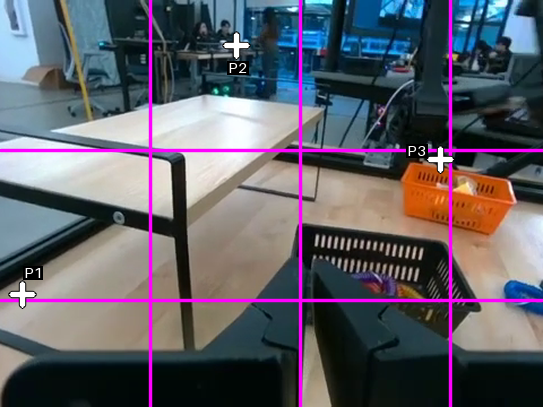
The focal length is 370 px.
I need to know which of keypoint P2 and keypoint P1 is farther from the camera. keypoint P2
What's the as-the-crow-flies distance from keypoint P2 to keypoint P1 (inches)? 150.2
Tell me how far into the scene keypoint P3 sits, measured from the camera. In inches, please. 27.6
